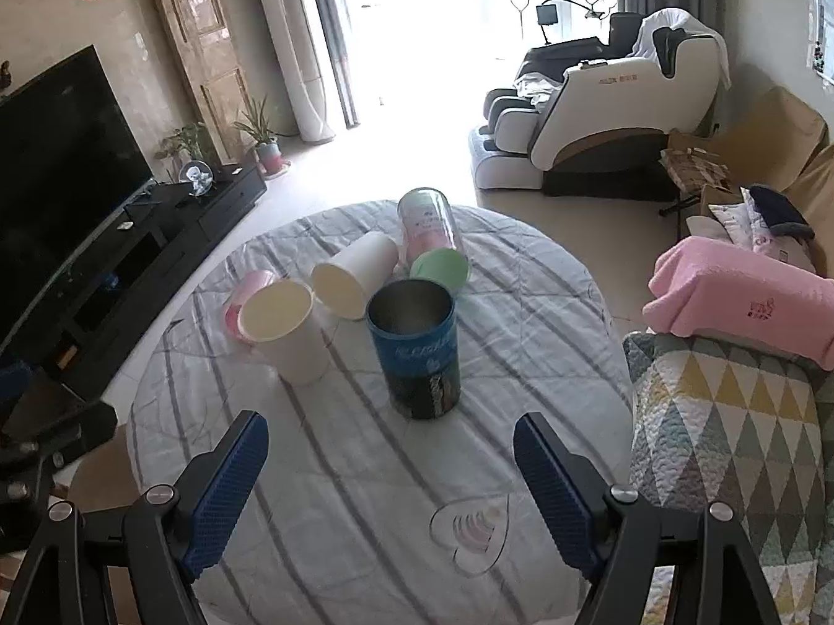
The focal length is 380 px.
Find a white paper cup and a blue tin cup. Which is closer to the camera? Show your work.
White paper cup: pixel (277, 320), depth ≈ 34.0 cm
Blue tin cup: pixel (411, 314), depth ≈ 30.5 cm
Depths: 30.5 < 34.0
Closer: blue tin cup
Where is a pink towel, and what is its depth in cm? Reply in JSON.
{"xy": [707, 284], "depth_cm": 57.5}
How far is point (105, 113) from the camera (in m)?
1.20
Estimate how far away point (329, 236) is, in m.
0.53
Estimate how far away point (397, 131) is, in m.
2.53
